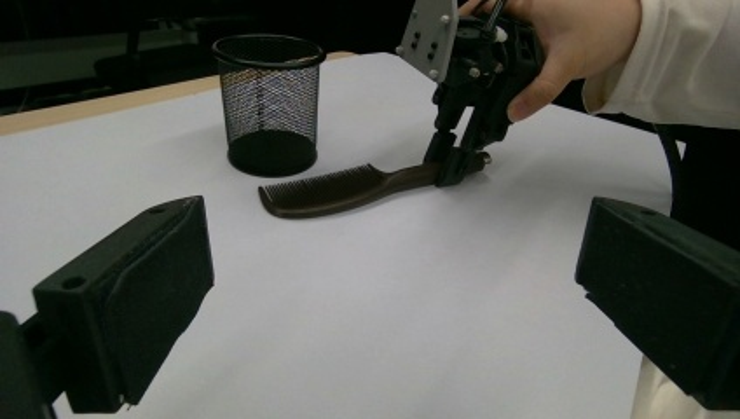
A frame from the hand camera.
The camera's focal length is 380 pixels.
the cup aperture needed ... 3 in
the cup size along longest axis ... 5 in
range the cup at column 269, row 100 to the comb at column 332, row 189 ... 3 in
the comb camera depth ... 13 in
